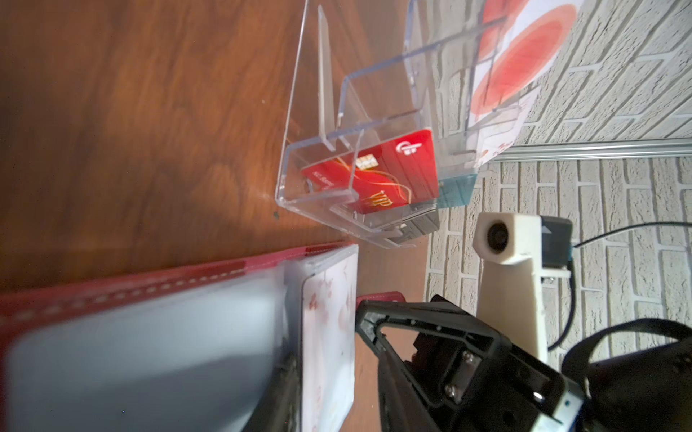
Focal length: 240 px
Point (190, 189) appears at a camera distance of 6.4 centimetres.
Judging by eye, point (243, 45) is 7.6 centimetres from the camera.
The range from the camera to point (535, 134) is 68.1 centimetres.
Comparing point (531, 270) and point (509, 192), the more distant object is point (509, 192).
Point (313, 314) appears at a camera distance of 9.5 centimetres.
The straight-line distance between point (531, 270) and point (243, 45) is 17.4 centimetres.
Point (535, 134) lies at a distance from point (518, 91) of about 71.0 centimetres.
Point (190, 189) lies at a distance from point (313, 314) of about 6.0 centimetres.
